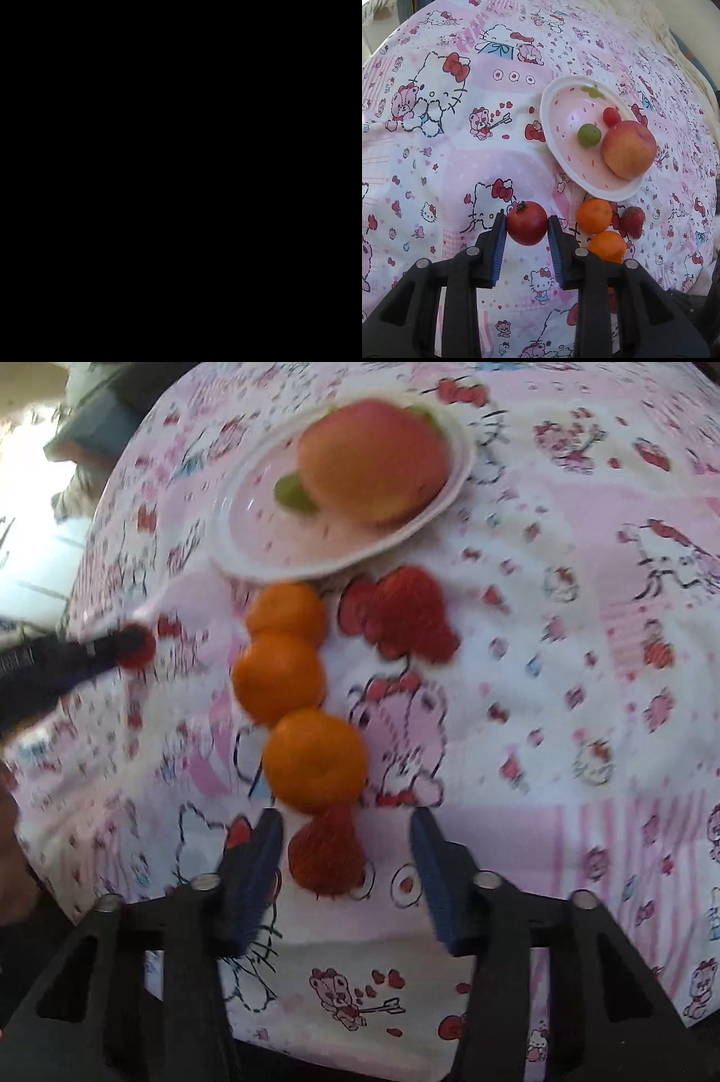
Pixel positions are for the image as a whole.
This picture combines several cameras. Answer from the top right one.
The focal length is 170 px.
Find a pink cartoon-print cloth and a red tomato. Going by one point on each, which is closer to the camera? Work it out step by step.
Pink cartoon-print cloth: pixel (429, 165), depth ~ 14.5 cm
Red tomato: pixel (526, 229), depth ~ 11.0 cm
Compare the depths: 11.0 < 14.5
Answer: red tomato
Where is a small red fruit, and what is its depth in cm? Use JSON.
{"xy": [611, 116], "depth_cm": 23.6}
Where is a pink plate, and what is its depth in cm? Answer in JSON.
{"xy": [547, 110], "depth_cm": 20.2}
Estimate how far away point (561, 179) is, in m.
0.195
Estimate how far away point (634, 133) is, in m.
0.174
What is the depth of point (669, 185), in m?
0.245
